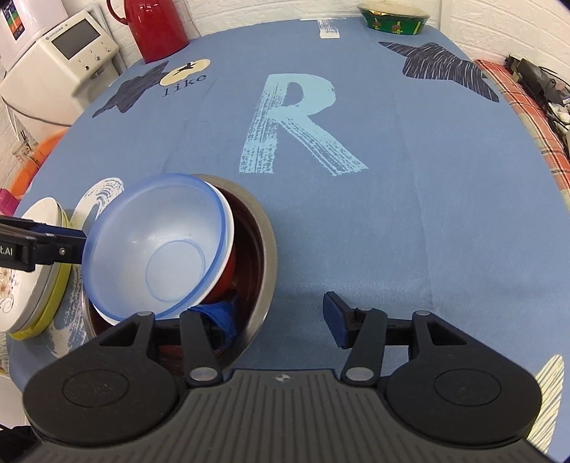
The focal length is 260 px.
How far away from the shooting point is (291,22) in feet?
1.67

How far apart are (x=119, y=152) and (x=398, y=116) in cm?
36.0

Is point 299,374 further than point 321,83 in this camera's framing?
No

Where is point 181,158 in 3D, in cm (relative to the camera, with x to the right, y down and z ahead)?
(-11.2, -8.0, 26.7)

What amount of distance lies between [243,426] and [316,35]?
1.900ft

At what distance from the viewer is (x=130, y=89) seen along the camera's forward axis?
452mm

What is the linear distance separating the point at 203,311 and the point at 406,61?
1.423ft

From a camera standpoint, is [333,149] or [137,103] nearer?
[333,149]

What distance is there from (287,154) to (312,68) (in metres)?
0.19

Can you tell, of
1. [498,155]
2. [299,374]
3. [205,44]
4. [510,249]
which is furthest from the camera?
[205,44]

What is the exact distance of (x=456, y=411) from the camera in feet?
0.12

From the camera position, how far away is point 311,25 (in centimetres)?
47.4

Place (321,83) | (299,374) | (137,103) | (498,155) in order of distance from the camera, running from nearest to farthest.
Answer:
(299,374)
(498,155)
(321,83)
(137,103)

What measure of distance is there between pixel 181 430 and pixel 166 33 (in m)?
0.76

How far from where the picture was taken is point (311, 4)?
1.586 feet

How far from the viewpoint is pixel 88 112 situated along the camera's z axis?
0.46 metres

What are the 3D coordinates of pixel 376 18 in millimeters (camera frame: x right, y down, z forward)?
(190, -437, 387)

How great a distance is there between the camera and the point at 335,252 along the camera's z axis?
0.598 feet

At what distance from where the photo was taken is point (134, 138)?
0.32 m

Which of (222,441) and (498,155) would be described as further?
(498,155)

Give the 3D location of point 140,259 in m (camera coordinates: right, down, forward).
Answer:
(-0.095, 0.018, 0.158)

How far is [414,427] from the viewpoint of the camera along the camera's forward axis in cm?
3.7

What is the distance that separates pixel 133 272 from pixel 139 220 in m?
0.04
